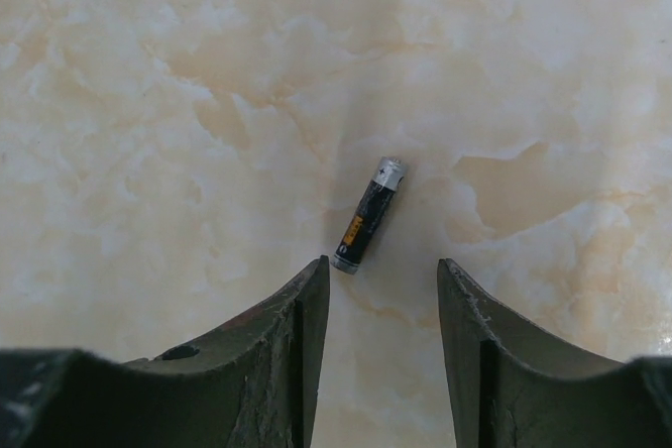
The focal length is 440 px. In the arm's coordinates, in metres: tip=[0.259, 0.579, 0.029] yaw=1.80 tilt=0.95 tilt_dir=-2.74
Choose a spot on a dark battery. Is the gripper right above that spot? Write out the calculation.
Dark battery: pixel (374, 203)
Going straight down, the gripper lands at: (388, 267)
Error right in the picture ≈ -0.002 m
Error up in the picture ≈ 0.022 m
Picture right, in the arm's axes = (cos(yaw), sin(yaw)) = (cos(1.80), sin(1.80)) = (-0.227, 0.974)
Picture up, in the arm's axes = (-sin(yaw), cos(yaw)) = (-0.974, -0.227)
Move = error right · picture right + error up · picture up = -0.002 · (-0.227, 0.974) + 0.022 · (-0.974, -0.227) = (-0.021, -0.007) m
New position = tip + move = (0.259, 0.579) + (-0.021, -0.007) = (0.238, 0.572) m
Length of the move = √((-0.021)² + (-0.007)²) = 0.022 m
Lined up (within 0.02 m)? 0.022 ≥ 0.02, so no
